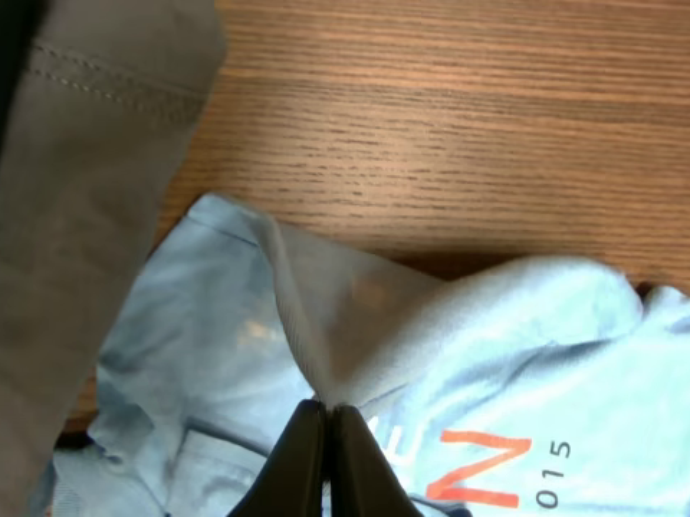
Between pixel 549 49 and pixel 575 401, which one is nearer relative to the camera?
pixel 549 49

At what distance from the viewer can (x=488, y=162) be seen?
230 mm

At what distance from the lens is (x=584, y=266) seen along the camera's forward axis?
0.229 metres

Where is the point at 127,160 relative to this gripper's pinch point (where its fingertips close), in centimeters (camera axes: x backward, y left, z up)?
(-5.2, 6.6, 6.5)

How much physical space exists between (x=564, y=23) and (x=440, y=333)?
0.521 feet

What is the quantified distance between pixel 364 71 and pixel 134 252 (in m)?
0.128

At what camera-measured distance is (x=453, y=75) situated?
0.220 m

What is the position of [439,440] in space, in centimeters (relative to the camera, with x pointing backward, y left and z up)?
(-25.4, -5.1, -9.9)

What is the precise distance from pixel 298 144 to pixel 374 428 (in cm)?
14.9

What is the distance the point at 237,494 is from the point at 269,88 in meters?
0.195

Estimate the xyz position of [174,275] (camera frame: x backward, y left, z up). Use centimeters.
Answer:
(-21.3, 7.9, -0.8)

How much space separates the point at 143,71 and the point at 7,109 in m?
0.039

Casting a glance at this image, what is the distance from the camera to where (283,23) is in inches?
8.04

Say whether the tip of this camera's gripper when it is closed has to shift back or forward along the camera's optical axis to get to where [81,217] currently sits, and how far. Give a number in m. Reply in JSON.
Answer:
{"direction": "forward", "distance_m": 0.048}

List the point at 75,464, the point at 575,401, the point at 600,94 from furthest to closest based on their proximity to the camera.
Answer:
the point at 575,401, the point at 600,94, the point at 75,464

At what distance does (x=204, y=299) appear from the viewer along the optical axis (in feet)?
0.720

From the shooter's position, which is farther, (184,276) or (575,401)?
(575,401)

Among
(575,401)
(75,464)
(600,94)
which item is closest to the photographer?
(75,464)

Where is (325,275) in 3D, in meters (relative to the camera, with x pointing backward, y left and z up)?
(-0.222, 0.009, -0.008)

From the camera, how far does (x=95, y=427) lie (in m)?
0.211

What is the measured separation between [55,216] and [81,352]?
54mm

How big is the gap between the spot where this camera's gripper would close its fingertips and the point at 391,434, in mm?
167

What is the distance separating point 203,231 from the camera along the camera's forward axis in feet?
0.694

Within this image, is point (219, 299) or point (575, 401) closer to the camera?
point (219, 299)

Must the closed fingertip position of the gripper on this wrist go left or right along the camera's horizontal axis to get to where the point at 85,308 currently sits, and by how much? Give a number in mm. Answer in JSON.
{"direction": "left", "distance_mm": 86}

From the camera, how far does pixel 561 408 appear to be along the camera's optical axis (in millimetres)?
262

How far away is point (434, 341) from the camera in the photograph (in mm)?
220
